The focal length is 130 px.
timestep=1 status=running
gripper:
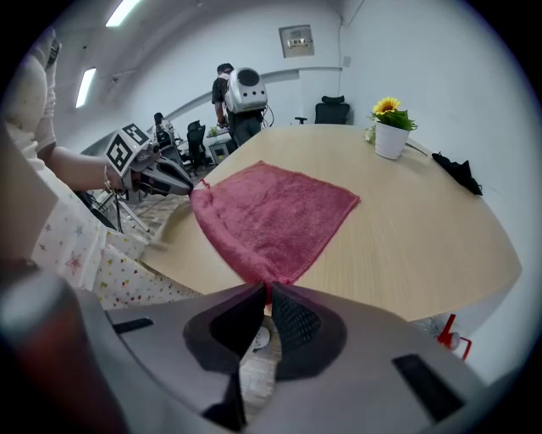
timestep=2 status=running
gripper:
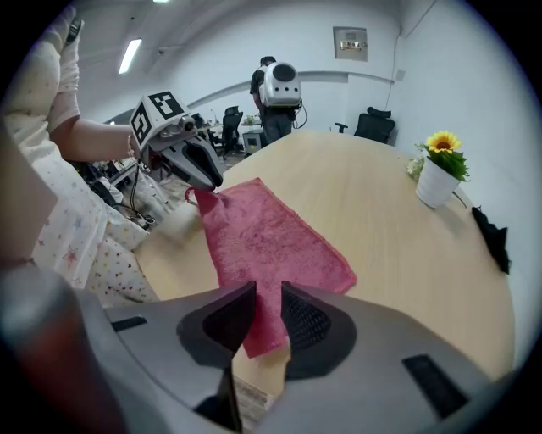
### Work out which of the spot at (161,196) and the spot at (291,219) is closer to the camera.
spot at (291,219)

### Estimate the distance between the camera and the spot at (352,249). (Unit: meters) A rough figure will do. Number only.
0.16

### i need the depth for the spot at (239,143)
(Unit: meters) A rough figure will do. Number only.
2.34

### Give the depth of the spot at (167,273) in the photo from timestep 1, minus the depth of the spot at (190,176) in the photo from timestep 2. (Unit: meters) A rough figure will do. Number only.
-0.03

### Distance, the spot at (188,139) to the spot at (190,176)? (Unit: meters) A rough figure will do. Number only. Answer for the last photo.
0.08

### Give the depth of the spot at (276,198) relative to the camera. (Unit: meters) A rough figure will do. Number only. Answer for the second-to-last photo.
0.22

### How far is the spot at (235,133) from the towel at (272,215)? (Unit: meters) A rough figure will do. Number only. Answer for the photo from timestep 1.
1.32

